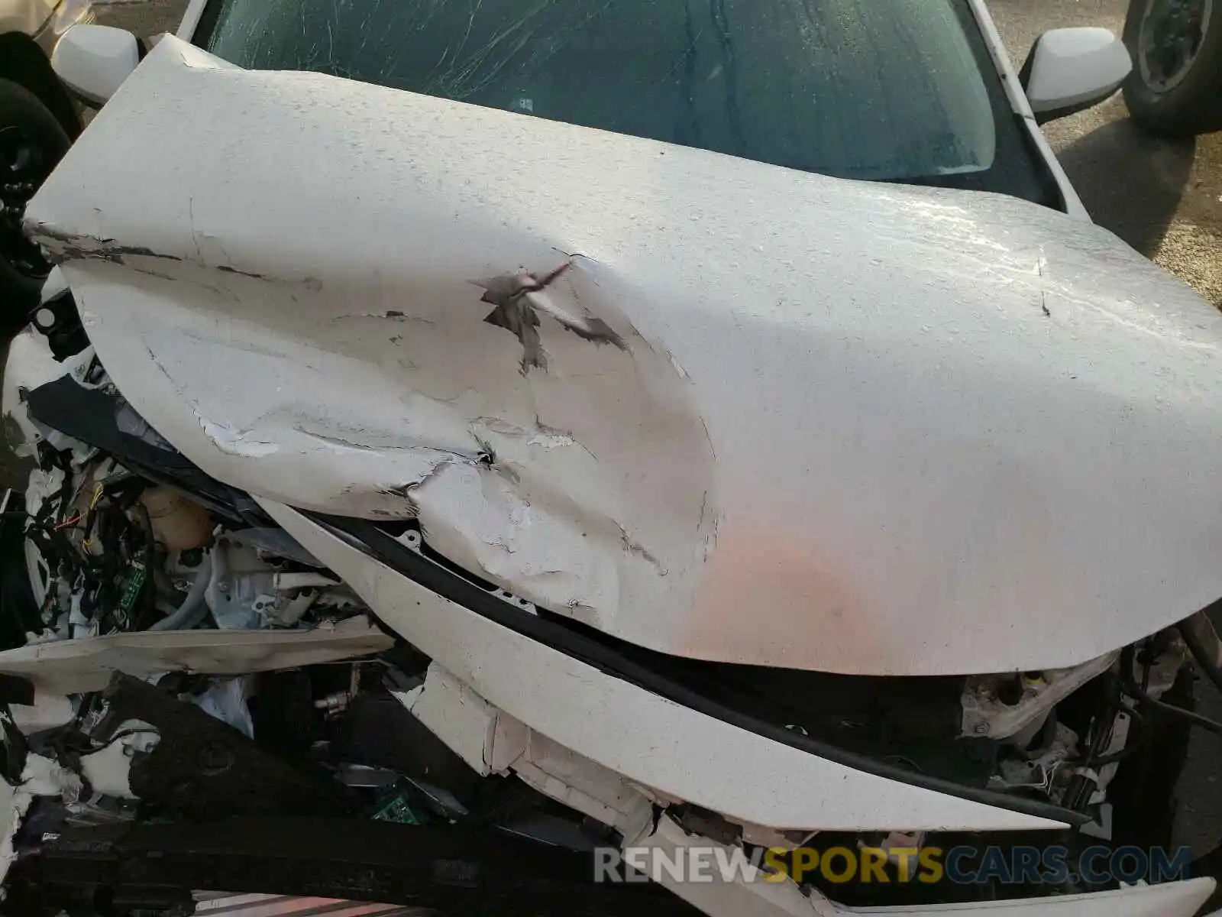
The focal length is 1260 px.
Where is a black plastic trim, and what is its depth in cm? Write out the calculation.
Position in the image: (648, 676)
Edges: (299, 511), (1081, 823)
Size in the image = sqrt((1081 - 299)^2 + (823 - 511)^2) = 842 px
Real size: about 103.6 cm
Distance from the camera = focal length * real size / size in the image = 1260 * 103.6 / 842 = 155.0 cm
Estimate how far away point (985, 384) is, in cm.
153.5
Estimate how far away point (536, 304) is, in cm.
153.3
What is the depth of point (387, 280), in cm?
160.3
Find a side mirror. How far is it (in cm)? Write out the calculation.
Position in the image: (1073, 71)
Edges: (1026, 95), (1123, 46)
Size in the image = sqrt((1123 - 1026)^2 + (95 - 46)^2) = 109 px
Real size: about 19.8 cm
Distance from the camera = focal length * real size / size in the image = 1260 * 19.8 / 109 = 228.9 cm
